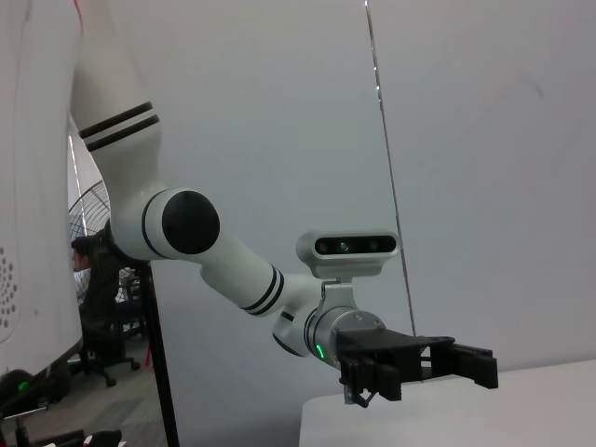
Distance of the spot at (348, 148) from the lens, in cm? Tell me briefly.
Answer:
Estimated at 90.6 cm.
Estimate, in the real 3D scene, the distance from the spot at (562, 105) to the spot at (281, 369). Measure in cm. Tell me briefly.
Answer:
It's about 61.7 cm.
Tell me how far into the scene the spot at (566, 365) sits, measured from the camera. Measure in cm. Tell me briefly.
Answer:
It's 91.7 cm away.
Along the viewing direction, how far away is the spot at (294, 233), in cm? Tell me briefly.
Answer:
It's roughly 91.6 cm from the lens.
